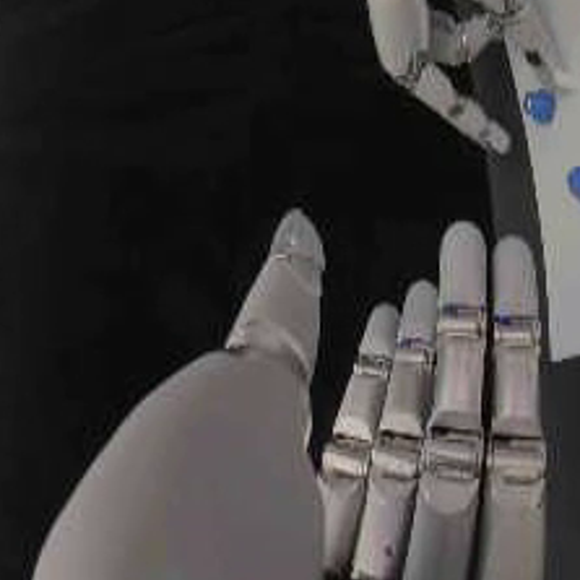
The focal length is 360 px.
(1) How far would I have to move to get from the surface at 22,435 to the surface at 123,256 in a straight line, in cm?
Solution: Somewhere around 44.5 centimetres.
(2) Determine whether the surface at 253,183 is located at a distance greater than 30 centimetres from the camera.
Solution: yes
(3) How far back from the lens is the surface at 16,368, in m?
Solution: I'd say 0.761 metres.
